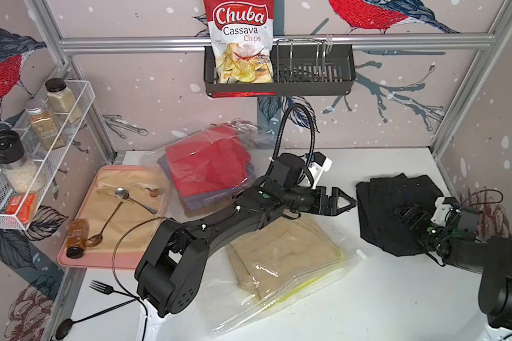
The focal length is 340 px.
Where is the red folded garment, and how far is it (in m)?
(216, 160), 1.066 m
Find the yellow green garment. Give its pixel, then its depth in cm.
(312, 279), 87.5 cm
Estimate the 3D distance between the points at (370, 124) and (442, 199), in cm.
40.5
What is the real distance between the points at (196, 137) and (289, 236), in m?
0.49
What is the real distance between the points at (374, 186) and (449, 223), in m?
0.28
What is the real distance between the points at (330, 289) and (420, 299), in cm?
23.2
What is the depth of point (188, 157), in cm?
107.2
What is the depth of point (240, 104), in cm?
115.4
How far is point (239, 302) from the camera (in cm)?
83.3
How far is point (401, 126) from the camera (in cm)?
123.2
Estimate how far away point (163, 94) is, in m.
1.12
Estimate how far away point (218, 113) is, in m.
1.18
